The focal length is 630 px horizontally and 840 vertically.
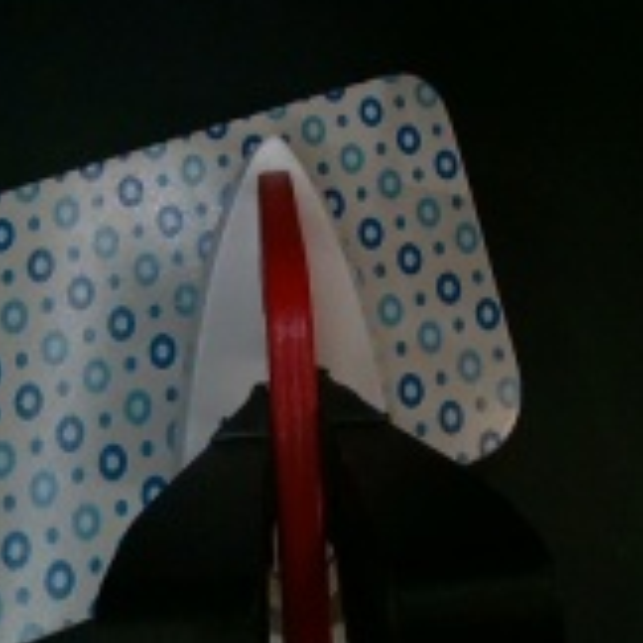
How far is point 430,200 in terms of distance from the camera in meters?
0.241

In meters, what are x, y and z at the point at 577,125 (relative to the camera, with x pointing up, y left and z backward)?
(0.063, -0.108, -0.269)

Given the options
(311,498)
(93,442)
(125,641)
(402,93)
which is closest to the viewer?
(125,641)

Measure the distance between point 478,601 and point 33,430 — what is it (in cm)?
17.5

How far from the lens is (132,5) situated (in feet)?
0.795

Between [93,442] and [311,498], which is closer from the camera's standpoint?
[311,498]

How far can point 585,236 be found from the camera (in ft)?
0.862

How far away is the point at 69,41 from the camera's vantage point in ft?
0.774

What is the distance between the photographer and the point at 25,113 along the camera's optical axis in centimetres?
22.9

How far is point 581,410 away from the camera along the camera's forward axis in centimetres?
25.2

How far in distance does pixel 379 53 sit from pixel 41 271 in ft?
0.483

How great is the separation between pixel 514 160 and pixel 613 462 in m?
0.098

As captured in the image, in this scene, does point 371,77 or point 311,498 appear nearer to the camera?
point 311,498

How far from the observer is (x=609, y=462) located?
25.1 centimetres

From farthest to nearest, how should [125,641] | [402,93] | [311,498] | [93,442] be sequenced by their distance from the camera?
[402,93]
[93,442]
[311,498]
[125,641]

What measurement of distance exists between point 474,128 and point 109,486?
17.7 centimetres

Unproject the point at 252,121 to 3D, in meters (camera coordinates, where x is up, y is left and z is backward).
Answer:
(0.058, 0.027, -0.236)

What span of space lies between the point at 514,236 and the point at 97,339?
165 mm

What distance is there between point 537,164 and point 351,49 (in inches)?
3.36

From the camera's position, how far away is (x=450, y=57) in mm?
263

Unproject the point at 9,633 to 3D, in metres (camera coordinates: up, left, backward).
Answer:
(-0.076, 0.101, -0.194)

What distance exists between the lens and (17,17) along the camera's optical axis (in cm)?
23.4

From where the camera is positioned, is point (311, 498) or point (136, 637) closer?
point (136, 637)
